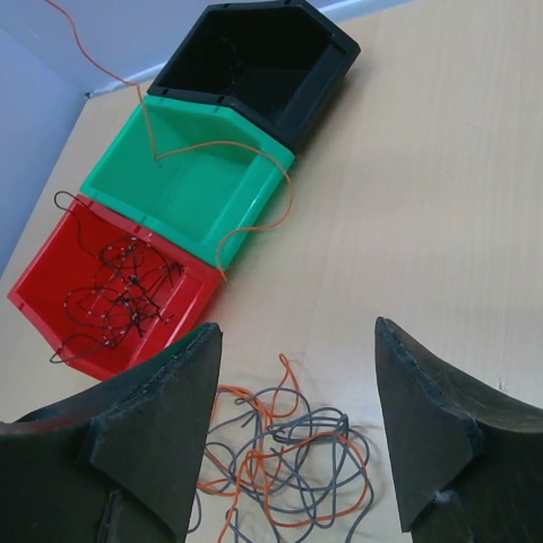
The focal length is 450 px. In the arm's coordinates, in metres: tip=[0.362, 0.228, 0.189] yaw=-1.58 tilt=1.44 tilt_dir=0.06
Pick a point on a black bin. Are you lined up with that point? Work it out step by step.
Black bin: pixel (270, 61)
Going straight down, the gripper lands at: (431, 427)
Error right in the picture ≈ -0.108 m
Error up in the picture ≈ 0.391 m
Picture right, in the arm's axes = (cos(yaw), sin(yaw)) = (cos(-1.58), sin(-1.58)) = (-0.009, -1.000)
Picture up, in the arm's axes = (-sin(yaw), cos(yaw)) = (1.000, -0.009)
Move = error right × picture right + error up × picture up = -0.108 × (-0.009, -1.000) + 0.391 × (1.000, -0.009) = (0.392, 0.104) m
Target = tip + move = (0.362, 0.228) + (0.392, 0.104) = (0.754, 0.332) m
Distance to move = √(0.392² + 0.104²) = 0.406 m
Lined up (within 0.02 m)? 0.406 ≥ 0.02, so no
